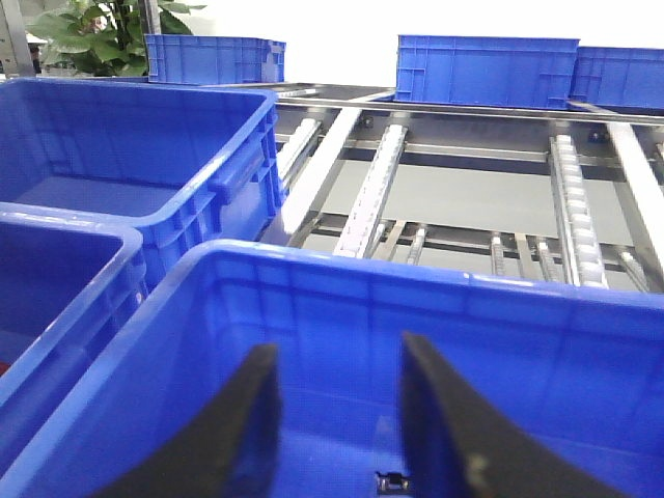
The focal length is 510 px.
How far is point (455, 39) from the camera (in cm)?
130.7
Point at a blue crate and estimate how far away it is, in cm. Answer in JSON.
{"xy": [441, 70], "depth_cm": 134.5}
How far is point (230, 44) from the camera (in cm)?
174.3
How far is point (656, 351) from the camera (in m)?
0.354
